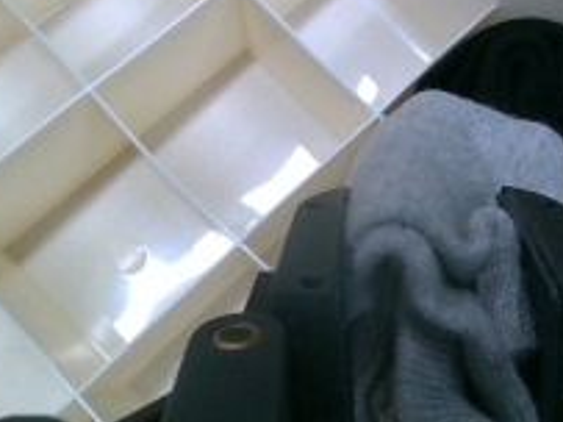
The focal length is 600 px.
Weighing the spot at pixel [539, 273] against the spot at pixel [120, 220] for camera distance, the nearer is the spot at pixel [539, 273].
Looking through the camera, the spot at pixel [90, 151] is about 20.9 centimetres away.
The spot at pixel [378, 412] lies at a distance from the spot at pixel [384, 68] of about 17.3 centimetres.
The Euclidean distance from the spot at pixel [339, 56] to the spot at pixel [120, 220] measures 10.3 centimetres.
